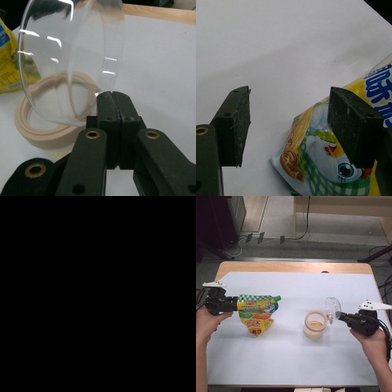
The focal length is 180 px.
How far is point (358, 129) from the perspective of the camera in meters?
0.078

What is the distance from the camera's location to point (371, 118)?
0.075m

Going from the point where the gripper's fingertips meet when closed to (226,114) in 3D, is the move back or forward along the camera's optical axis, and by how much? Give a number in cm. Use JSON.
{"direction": "back", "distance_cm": 3.7}

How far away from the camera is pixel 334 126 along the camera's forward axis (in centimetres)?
10.3

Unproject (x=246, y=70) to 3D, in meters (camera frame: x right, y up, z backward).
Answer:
(-0.065, 0.037, -0.235)

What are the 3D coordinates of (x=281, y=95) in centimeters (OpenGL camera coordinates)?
(-1.8, 0.4, -24.0)

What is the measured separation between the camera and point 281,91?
24.4 centimetres

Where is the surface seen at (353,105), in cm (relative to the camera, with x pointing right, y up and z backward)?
(2.7, -0.4, -8.5)

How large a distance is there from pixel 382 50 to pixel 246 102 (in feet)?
1.402

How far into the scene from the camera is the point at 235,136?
0.075 m

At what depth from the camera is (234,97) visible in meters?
0.090

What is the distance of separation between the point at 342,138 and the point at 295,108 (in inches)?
5.88

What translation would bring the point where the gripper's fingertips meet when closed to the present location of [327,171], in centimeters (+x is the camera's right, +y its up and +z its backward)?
(2.9, -5.3, -2.4)

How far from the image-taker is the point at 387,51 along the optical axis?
0.446 metres

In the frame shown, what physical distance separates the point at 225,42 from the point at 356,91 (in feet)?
0.635

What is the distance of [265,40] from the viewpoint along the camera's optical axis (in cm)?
28.3

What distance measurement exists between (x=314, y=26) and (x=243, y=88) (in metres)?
0.307

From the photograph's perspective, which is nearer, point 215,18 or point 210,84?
point 210,84

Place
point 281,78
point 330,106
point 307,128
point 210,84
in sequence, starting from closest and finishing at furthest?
1. point 330,106
2. point 307,128
3. point 210,84
4. point 281,78

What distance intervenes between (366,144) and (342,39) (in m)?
0.348

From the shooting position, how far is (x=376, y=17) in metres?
0.526

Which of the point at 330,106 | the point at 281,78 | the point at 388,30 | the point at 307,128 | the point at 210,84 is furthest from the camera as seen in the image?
the point at 388,30

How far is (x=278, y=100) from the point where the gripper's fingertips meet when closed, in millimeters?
122

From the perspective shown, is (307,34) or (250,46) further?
(307,34)

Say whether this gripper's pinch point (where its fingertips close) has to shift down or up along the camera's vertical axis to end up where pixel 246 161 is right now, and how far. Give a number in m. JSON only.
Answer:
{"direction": "down", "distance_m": 0.063}

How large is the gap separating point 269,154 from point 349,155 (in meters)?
0.122

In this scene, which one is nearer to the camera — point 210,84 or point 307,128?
point 307,128
